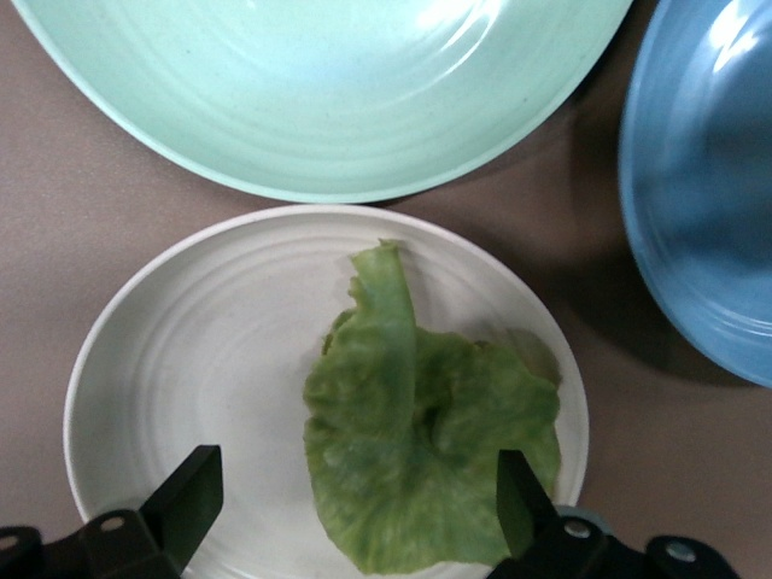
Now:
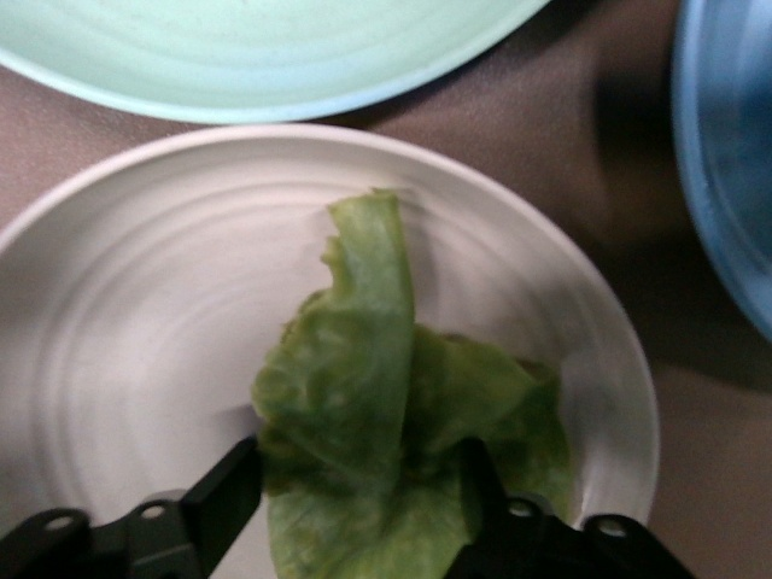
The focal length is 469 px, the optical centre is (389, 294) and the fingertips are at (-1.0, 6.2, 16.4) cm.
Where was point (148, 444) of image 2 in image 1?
[212, 429]
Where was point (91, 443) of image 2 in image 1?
[168, 428]
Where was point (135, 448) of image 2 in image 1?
[201, 432]
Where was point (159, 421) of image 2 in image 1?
[221, 411]
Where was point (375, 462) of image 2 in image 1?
[395, 430]
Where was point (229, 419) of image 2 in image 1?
[275, 408]
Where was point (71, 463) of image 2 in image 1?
[153, 443]
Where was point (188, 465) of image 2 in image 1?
[242, 444]
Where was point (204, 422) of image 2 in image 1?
[256, 411]
